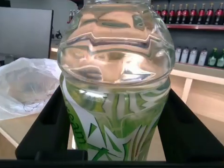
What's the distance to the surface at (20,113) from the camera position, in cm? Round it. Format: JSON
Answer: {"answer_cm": 46}
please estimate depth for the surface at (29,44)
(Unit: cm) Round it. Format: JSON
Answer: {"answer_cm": 88}
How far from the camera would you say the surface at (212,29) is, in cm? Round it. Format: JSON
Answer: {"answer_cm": 174}
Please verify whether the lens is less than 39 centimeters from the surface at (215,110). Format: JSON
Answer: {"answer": false}
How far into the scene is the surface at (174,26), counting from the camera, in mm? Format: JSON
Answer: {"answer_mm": 1955}
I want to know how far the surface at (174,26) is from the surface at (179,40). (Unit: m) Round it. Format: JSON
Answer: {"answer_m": 0.24}
